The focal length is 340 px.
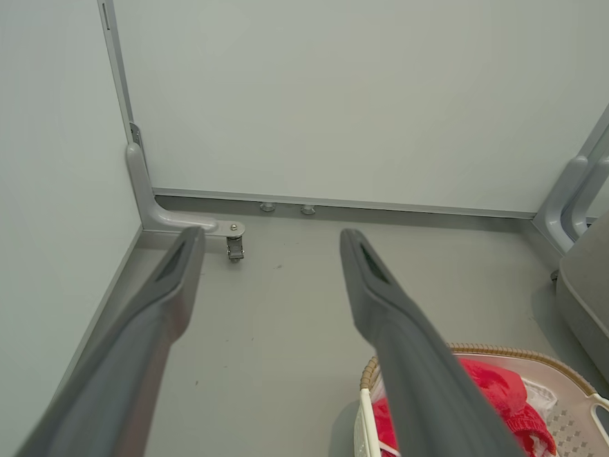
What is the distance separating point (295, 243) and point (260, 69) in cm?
34.8

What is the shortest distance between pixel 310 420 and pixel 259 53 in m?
0.560

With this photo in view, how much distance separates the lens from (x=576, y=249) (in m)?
0.605

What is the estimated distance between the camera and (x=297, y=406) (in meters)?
0.480

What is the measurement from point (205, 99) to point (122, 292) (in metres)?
0.372

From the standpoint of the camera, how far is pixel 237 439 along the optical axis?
1.424 ft

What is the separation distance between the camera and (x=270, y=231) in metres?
0.747

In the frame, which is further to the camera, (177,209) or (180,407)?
(177,209)

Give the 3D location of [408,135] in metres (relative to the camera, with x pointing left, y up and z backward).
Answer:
(-0.196, 0.177, -0.673)

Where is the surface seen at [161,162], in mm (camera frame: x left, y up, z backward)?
(284, 133, -646)

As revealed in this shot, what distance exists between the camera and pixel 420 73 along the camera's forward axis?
1.968ft

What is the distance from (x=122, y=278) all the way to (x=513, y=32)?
78.8 cm

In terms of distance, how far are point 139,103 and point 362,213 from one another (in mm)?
544

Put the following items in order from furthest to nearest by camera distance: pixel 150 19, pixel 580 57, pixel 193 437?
pixel 580 57
pixel 150 19
pixel 193 437

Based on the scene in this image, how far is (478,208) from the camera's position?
80.4 centimetres

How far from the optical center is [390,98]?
622mm

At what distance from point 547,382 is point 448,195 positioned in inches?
16.41

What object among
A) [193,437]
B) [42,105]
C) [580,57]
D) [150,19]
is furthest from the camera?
[580,57]

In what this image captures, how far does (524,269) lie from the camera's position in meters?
0.772

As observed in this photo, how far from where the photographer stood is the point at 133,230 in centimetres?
55.5

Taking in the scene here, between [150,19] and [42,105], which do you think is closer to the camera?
[42,105]

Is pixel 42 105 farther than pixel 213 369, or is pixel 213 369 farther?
pixel 213 369

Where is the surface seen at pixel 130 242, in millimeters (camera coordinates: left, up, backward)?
(294, -24, -548)
